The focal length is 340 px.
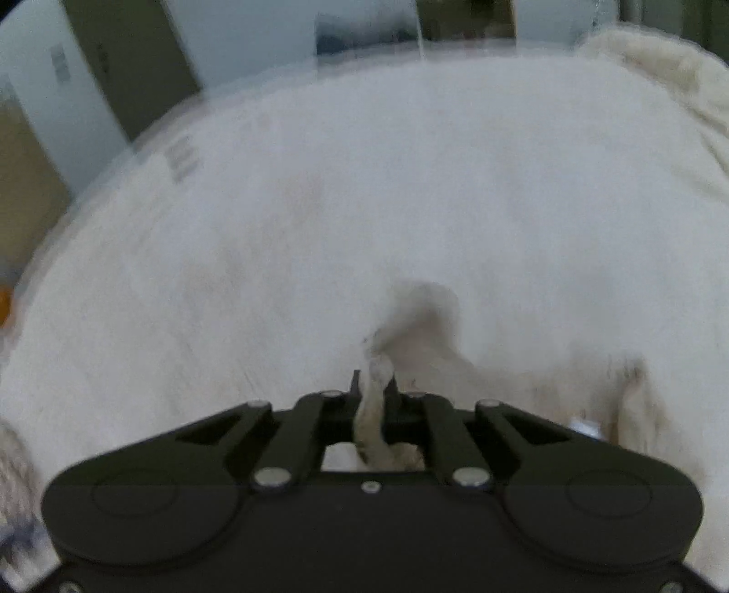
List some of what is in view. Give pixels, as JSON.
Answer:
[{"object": "beige garment", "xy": [378, 406]}]

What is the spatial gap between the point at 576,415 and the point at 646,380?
0.07m

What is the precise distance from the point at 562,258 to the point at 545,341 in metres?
0.09

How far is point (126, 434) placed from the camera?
0.930 ft

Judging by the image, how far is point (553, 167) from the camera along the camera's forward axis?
1.132 feet

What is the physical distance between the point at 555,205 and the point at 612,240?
0.07 m

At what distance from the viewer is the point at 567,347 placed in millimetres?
227

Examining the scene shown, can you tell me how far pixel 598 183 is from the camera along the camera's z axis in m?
0.31

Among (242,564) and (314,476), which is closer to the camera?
(242,564)

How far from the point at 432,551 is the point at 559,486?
28 millimetres

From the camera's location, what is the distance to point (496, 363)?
0.24 m

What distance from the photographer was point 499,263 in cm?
28.9

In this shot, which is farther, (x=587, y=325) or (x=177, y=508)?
(x=587, y=325)

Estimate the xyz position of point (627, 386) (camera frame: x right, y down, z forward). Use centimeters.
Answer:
(18.6, 5.8, 19.2)

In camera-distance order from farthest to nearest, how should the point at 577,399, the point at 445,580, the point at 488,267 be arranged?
the point at 488,267
the point at 577,399
the point at 445,580

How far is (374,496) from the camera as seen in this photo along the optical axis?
0.177 ft

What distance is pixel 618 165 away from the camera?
32.3 centimetres

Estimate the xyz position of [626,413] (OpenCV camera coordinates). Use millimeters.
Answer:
(178, 75, 181)
